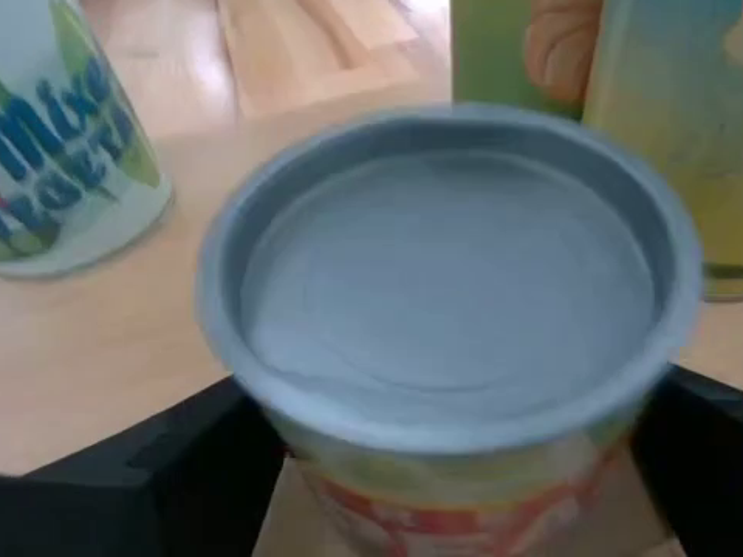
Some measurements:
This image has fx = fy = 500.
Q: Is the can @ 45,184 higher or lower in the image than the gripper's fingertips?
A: The can @ 45,184 is higher in the image.
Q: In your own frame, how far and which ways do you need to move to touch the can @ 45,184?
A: Move the gripper 11.0 cm to the left, 3.3 cm up and 3.8 cm forward.
